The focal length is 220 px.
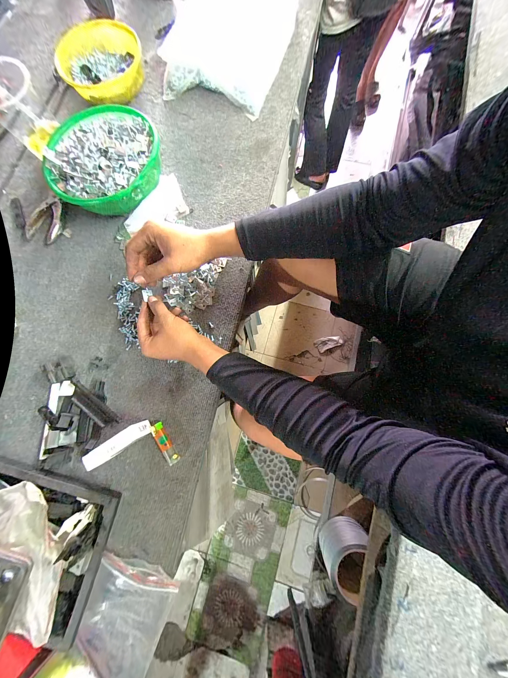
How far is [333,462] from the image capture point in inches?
10.49

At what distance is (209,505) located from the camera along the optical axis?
3.076 feet

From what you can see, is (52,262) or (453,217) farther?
(52,262)

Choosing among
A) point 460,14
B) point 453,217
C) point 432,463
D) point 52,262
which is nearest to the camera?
point 432,463

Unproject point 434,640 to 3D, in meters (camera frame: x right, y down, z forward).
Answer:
(0.345, 0.578, 0.422)

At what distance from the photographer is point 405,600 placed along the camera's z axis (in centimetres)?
43.7

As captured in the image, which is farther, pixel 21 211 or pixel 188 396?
pixel 21 211

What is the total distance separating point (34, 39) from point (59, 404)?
94.4 cm

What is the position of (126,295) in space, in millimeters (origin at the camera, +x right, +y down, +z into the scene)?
(-265, -90, 457)

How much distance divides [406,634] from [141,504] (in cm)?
56.9

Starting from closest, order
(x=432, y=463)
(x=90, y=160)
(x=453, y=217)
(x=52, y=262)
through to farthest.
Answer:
(x=432, y=463) → (x=453, y=217) → (x=90, y=160) → (x=52, y=262)

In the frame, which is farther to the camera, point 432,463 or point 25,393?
point 25,393

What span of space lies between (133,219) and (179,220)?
92 mm

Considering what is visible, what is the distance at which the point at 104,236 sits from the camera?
0.48 m

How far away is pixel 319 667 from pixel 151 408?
1454 mm

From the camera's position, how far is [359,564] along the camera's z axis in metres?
0.99

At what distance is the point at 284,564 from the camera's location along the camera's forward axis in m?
1.28

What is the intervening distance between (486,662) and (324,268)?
30.69 inches

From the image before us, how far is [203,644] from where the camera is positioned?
1.25m

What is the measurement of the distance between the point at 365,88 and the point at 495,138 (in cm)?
214.8

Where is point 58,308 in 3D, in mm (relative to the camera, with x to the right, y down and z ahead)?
(-410, -64, 461)

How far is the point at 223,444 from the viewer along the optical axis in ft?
3.12

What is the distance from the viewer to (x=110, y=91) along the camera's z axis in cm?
48.8
